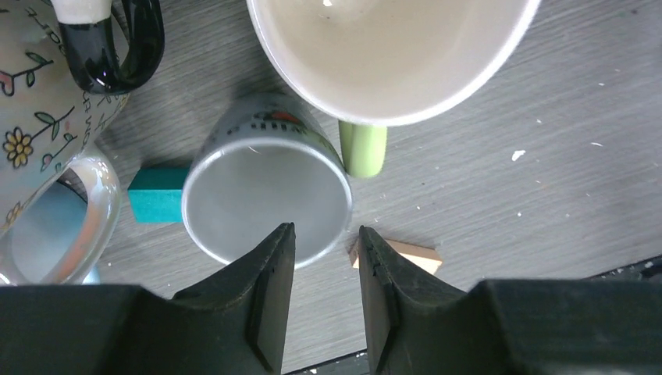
Which half, bottom or top, does the black-handled cup at <106, 78> occupy after the frame is given a three-quarter turn anticlockwise?
top
Which way would a fan aimed from the teal block at <157, 183> at the wooden block at <421, 255> push the air, right or left as seen by the camera?
right
After rotating the photo 90 degrees clockwise, is the teal block at <157, 183> lower or higher than the wooden block at <421, 255>?
higher
Would a person facing the camera need to reach to their right to get the black-handled cup at <106, 78>?
yes
In a horizontally flipped, selfie-style version of this photo, is the floral white cup at <54, 116> on the left or right?
right
